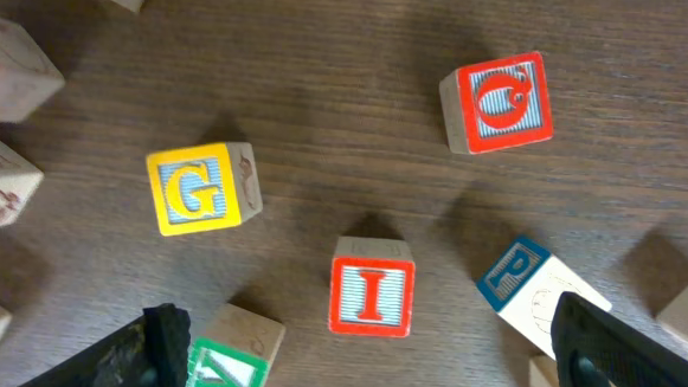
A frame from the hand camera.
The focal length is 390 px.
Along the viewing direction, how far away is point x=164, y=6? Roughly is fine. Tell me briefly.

That's 16 centimeters.

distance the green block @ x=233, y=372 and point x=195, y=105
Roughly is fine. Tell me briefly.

I get 11 centimeters.

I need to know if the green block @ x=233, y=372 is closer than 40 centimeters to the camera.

yes

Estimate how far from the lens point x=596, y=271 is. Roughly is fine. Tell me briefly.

17 centimeters from the camera.

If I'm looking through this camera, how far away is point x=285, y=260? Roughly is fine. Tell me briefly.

It's roughly 17 centimeters from the lens.

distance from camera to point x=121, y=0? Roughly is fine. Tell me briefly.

The camera is 16 centimeters from point x=121, y=0.

